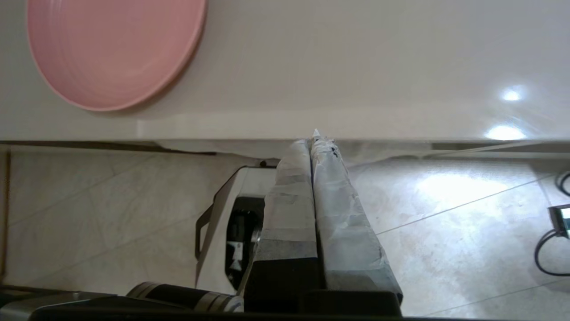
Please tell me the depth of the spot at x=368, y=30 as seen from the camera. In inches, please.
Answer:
about 8.7 inches
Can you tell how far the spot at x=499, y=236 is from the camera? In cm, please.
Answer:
about 95.0 centimetres
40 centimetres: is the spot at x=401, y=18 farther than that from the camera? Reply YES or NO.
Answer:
NO
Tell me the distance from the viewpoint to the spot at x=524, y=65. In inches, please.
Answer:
about 7.6 inches
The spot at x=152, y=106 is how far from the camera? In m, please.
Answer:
about 0.274 metres
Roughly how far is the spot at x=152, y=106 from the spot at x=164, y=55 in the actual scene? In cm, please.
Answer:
about 5.0 centimetres
